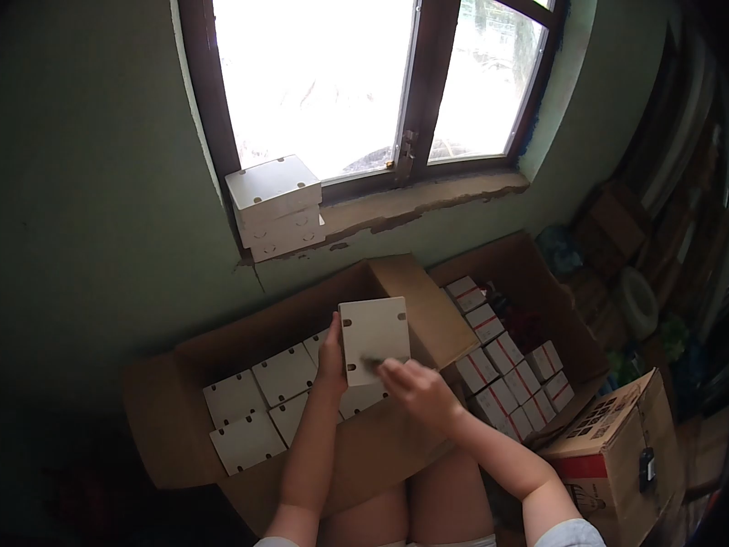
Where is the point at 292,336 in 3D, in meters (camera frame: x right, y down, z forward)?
(-0.157, 0.139, 0.596)

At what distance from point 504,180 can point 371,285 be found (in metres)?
0.485

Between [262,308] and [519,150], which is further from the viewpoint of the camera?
[519,150]

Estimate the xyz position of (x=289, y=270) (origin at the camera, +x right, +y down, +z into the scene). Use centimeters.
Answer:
(-14.5, -0.6, 52.8)

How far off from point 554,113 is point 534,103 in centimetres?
6.3

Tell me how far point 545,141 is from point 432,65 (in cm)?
45.6

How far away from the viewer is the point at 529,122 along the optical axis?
612 mm

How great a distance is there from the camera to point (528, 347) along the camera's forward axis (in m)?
0.953

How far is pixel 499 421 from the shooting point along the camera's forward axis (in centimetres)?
68.8

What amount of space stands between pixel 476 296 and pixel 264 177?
2.669 feet

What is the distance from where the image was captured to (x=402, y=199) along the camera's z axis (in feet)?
1.953

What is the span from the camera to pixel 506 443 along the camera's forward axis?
32.4 centimetres

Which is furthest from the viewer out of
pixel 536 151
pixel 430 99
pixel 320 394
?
pixel 536 151

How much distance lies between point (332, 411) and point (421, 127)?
56.8 centimetres

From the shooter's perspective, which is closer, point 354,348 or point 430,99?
point 354,348

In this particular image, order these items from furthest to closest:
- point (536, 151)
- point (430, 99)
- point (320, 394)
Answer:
1. point (536, 151)
2. point (430, 99)
3. point (320, 394)

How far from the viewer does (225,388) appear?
0.539m

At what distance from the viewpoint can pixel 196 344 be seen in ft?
1.583

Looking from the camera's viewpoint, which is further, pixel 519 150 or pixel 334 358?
pixel 519 150

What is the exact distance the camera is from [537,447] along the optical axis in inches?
20.76

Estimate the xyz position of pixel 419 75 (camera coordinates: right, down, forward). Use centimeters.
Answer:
(10.7, -35.8, 41.0)

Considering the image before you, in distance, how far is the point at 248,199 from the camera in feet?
1.235

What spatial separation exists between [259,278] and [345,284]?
18.7 centimetres
